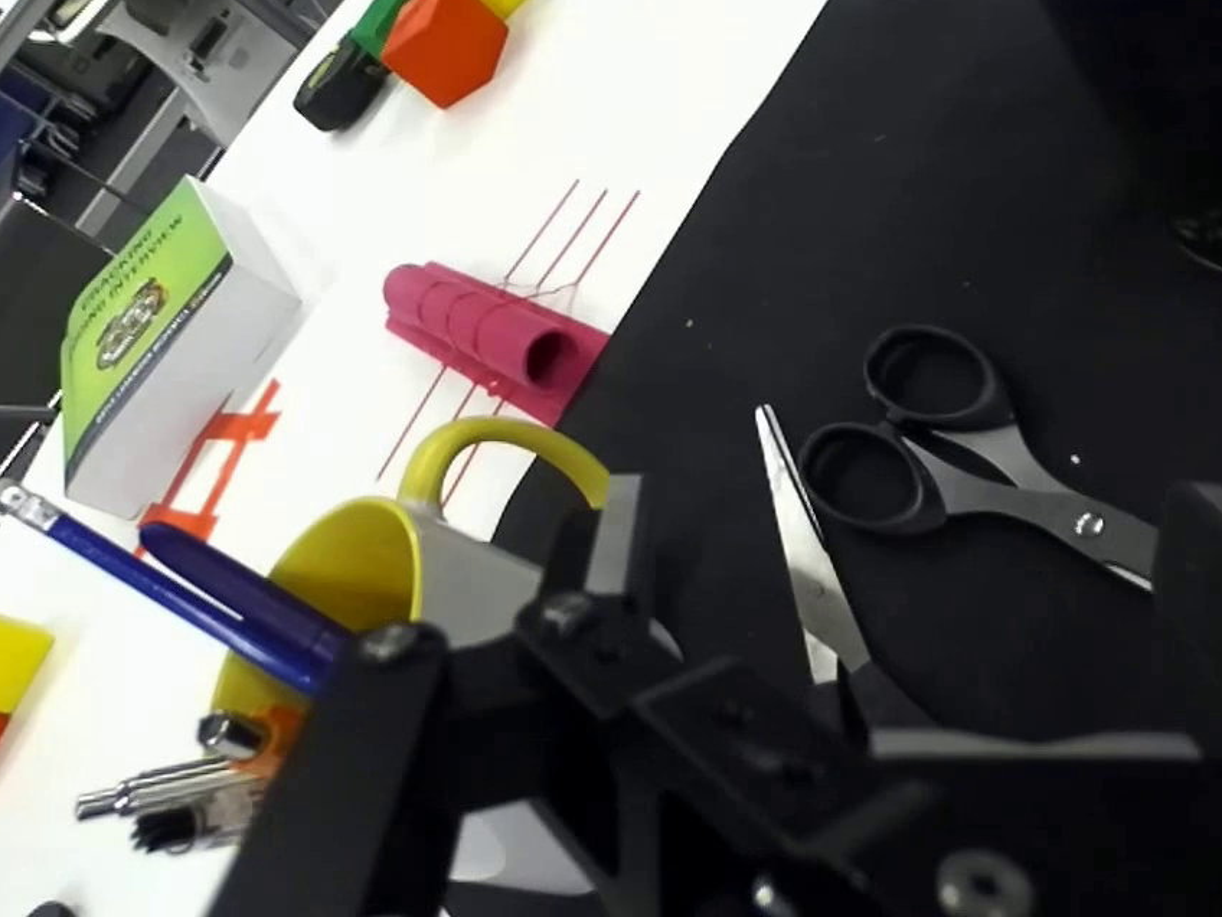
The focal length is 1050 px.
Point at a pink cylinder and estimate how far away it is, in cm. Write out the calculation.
Location: (484, 320)
Edges: (464, 354), (496, 289)
Size in pixels = sqrt((496 - 464)**2 + (354 - 289)**2) = 72 px
Real size ~ 3.0 cm
Distance from the camera = focal length * real size / size in pixels = 1050 * 3.0 / 72 = 43.8 cm
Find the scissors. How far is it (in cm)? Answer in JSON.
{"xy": [927, 359], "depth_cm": 29.8}
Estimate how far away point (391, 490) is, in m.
0.46
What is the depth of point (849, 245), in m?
0.35
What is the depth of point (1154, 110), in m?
0.21
